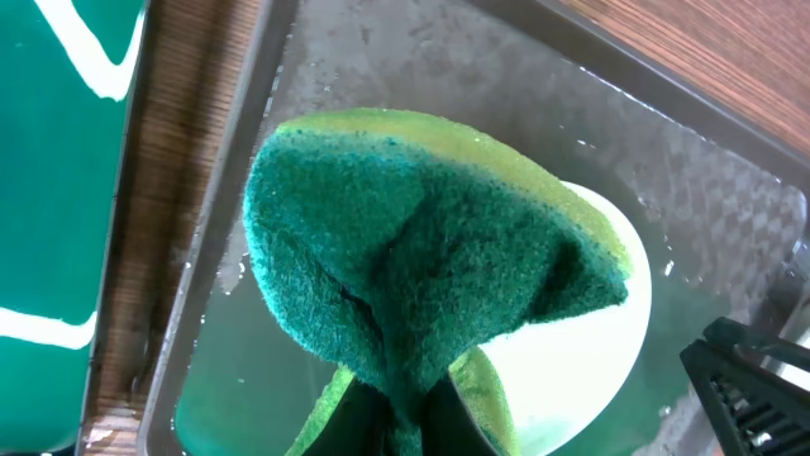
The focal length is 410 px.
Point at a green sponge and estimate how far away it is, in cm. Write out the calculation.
Position in the image: (428, 246)
Endpoints: (276, 316), (533, 165)
Size in pixels = √((533 - 276)² + (316 - 165)²) = 298 px
Real size ≈ 5.7 cm
Distance = focal length × real size / size in pixels = 410 × 5.7 / 298 = 7.8 cm
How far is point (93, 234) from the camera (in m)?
0.174
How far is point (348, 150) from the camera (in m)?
0.069
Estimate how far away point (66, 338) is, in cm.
18.2
